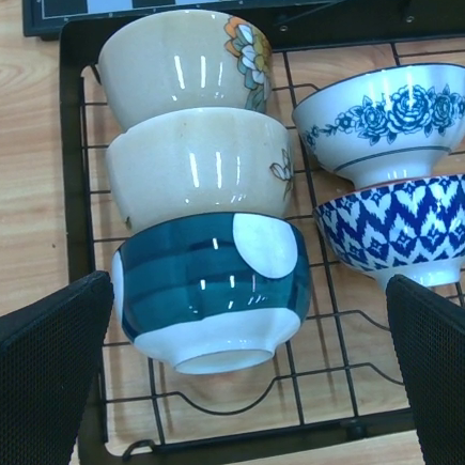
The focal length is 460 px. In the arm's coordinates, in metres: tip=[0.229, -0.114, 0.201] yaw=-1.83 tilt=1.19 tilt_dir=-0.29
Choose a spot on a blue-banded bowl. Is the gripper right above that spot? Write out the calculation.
Blue-banded bowl: pixel (204, 329)
Where the gripper would land: (238, 314)
Gap right in the picture: about -0.016 m
Gap up in the picture: about -0.007 m
Picture right, in the arm's axes = (cos(yaw), sin(yaw)) = (cos(-1.83), sin(-1.83)) = (-0.256, -0.967)
Picture up, in the arm's axes = (-sin(yaw), cos(yaw)) = (0.967, -0.256)
Move = gap right * picture right + gap up * picture up = -0.016 * (-0.256, -0.967) + (-0.007) * (0.967, -0.256) = (-0.003, 0.017) m
Target = tip + move = (0.229, -0.114) + (-0.003, 0.017) = (0.226, -0.097) m
Length of the move = sqrt((-0.003)^2 + 0.017^2) = 0.017 m
Lined up (within 0.02 m)? 0.017 < 0.02, so yes
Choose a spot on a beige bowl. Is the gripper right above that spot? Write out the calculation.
Beige bowl: pixel (200, 168)
Where the gripper would land: (238, 314)
Gap right in the picture: about -0.021 m
Gap up in the picture: about 0.073 m
Picture right, in the arm's axes = (cos(yaw), sin(yaw)) = (cos(-1.83), sin(-1.83)) = (-0.256, -0.967)
Picture up, in the arm's axes = (-sin(yaw), cos(yaw)) = (0.967, -0.256)
Move = gap right * picture right + gap up * picture up = -0.021 * (-0.256, -0.967) + 0.073 * (0.967, -0.256) = (0.076, 0.002) m
Target = tip + move = (0.229, -0.114) + (0.076, 0.002) = (0.305, -0.112) m
Length of the move = sqrt(0.076^2 + 0.002^2) = 0.076 m
Lined up (within 0.02 m)? 0.076 >= 0.02, so no
